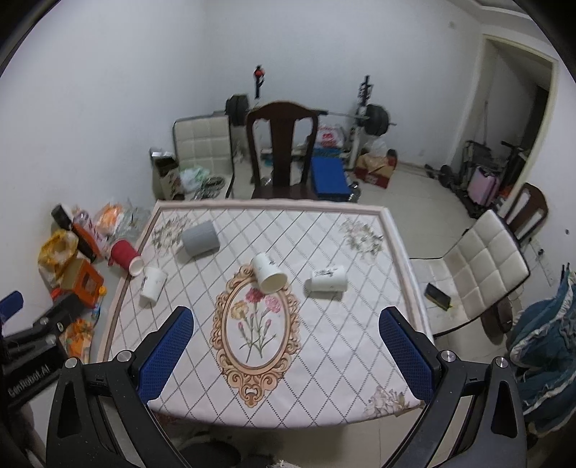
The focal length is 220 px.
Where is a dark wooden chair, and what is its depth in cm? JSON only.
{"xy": [282, 151], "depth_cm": 122.3}
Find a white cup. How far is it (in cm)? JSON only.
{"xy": [328, 278], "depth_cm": 53.0}
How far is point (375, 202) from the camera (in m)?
1.943
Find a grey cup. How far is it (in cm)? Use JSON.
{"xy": [200, 238], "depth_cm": 58.2}
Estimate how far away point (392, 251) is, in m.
0.662
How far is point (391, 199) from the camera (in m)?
2.000
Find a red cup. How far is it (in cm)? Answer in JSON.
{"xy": [125, 256], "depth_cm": 53.4}
